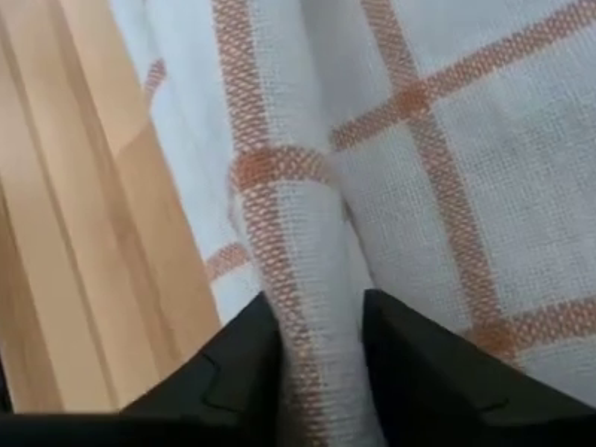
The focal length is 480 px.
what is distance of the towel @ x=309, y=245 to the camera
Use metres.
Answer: ~0.092 metres
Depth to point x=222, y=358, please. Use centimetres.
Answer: ~7.0 centimetres
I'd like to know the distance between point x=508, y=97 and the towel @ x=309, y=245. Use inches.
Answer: ~2.2 inches
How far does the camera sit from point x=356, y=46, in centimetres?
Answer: ~12.3 centimetres
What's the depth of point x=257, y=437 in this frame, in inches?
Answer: ~2.5 inches
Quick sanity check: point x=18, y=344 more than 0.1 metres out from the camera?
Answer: yes
